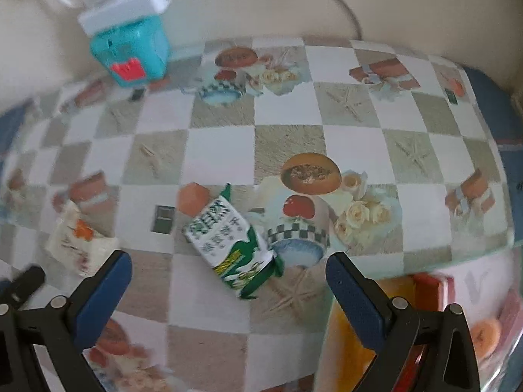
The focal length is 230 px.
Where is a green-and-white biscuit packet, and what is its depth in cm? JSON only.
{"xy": [242, 260], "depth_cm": 15.4}
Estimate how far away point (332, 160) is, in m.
0.194
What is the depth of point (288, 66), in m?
0.245
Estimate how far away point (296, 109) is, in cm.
22.0
